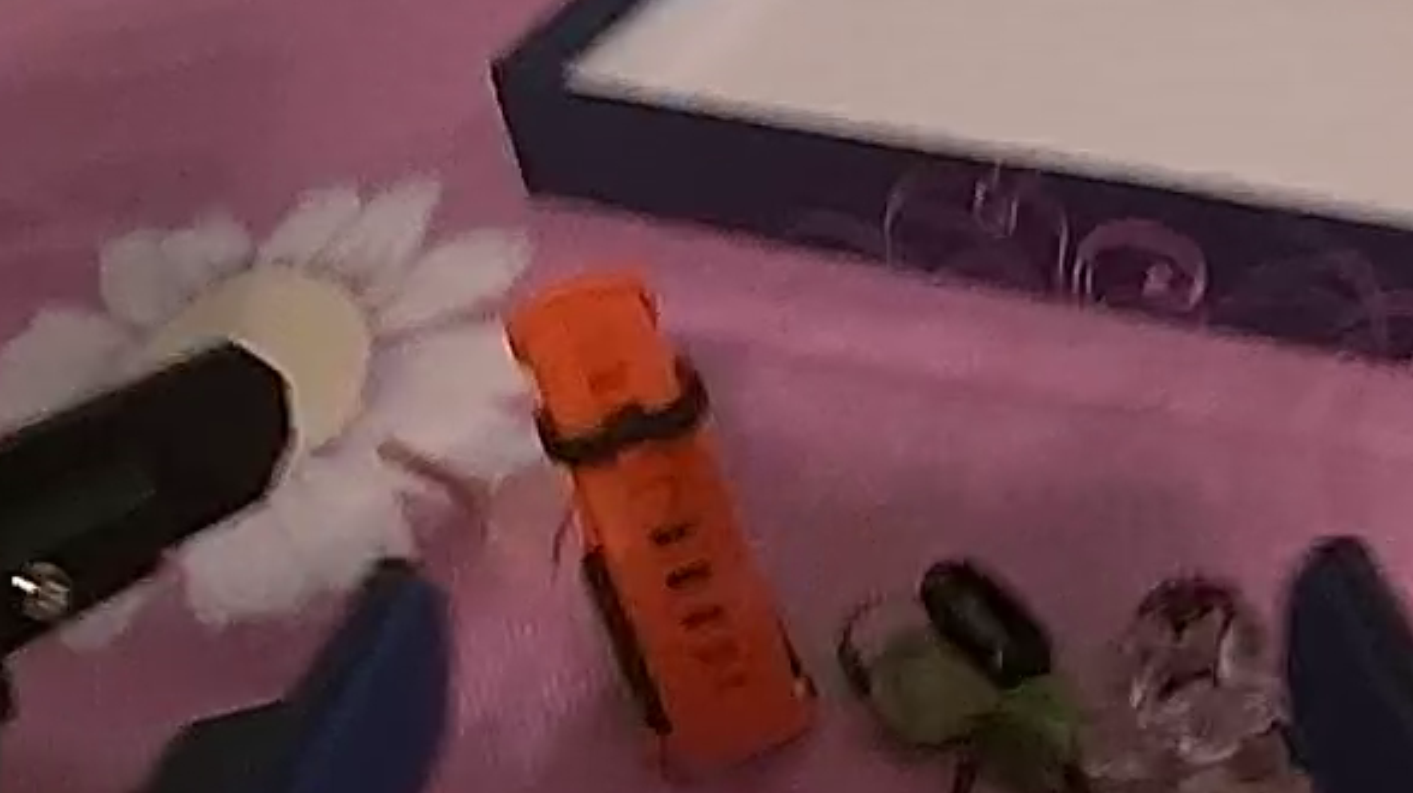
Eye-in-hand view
### Work out how far the orange watch is from the camera's viewpoint. (in inches) Roughly is fine.
Approximately 6 inches.

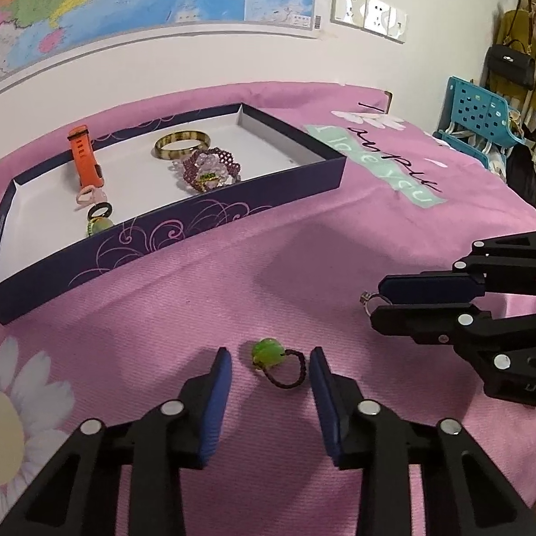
### Work out how far the green bead at (268, 353) is from the camera's viewpoint. (in inches) Roughly is fine.
Approximately 5 inches.

